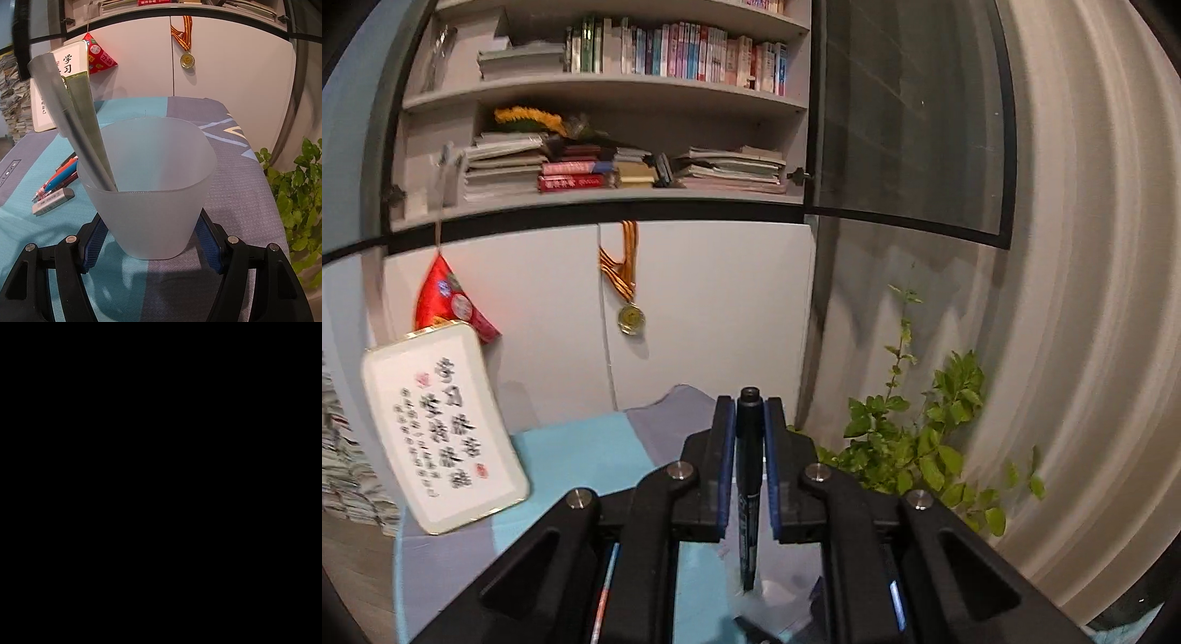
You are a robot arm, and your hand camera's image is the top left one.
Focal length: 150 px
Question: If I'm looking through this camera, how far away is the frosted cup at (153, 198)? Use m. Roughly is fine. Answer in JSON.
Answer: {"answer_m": 0.06}

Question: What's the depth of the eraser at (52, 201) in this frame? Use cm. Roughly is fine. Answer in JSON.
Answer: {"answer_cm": 15}

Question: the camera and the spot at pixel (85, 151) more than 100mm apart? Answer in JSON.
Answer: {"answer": false}

